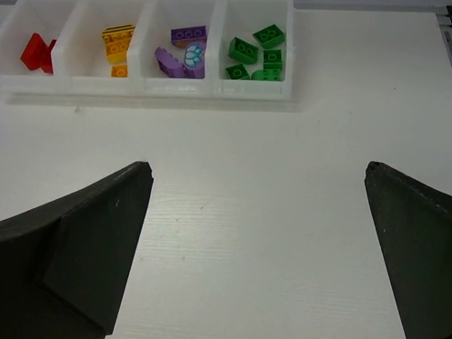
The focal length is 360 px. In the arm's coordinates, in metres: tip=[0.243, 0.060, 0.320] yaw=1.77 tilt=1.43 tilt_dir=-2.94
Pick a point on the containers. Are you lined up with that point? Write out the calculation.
Containers: at (141, 87)
Spot straight below the gripper: (267, 287)
Offset right in the image ≈ -0.188 m
Offset up in the image ≈ 0.277 m
Image right, in the arm's axes = (cos(yaw), sin(yaw)) = (cos(1.77), sin(1.77)) = (-0.198, 0.980)
Image up, in the arm's axes = (-sin(yaw), cos(yaw)) = (-0.980, -0.198)
Move = offset right × image right + offset up × image up = -0.188 × (-0.198, 0.980) + 0.277 × (-0.980, -0.198) = (-0.234, -0.239) m
Goal = tip + move = (0.243, 0.060) + (-0.234, -0.239) = (0.009, -0.179) m
Length of the move = √((-0.234)² + (-0.239)²) = 0.334 m
Lined up (within 0.02 m)? 0.334 ≥ 0.02, so no
